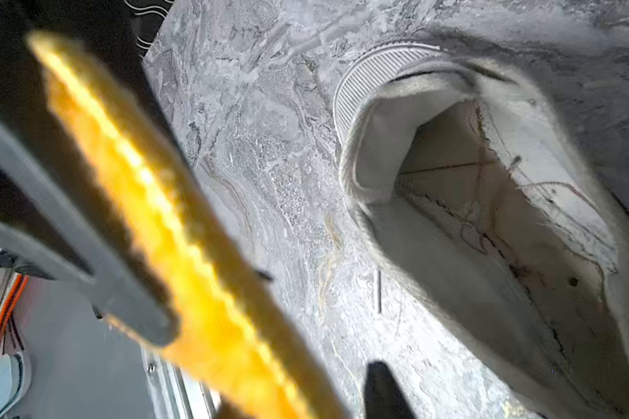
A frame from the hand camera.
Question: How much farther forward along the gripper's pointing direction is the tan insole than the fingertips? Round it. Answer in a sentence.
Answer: It's 0.10 m.

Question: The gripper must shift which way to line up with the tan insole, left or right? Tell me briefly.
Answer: right

